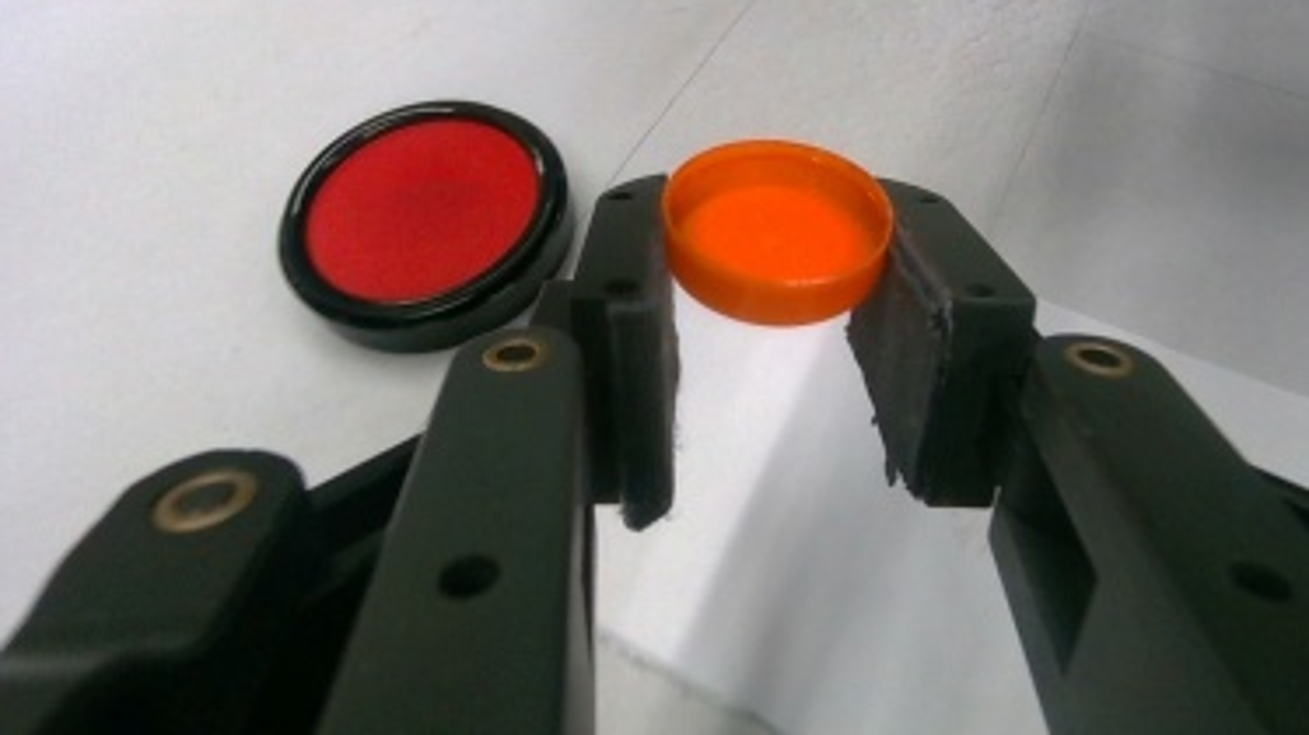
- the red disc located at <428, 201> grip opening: 5.5 cm
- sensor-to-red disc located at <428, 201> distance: 18.2 cm
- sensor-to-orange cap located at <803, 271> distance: 7.8 cm
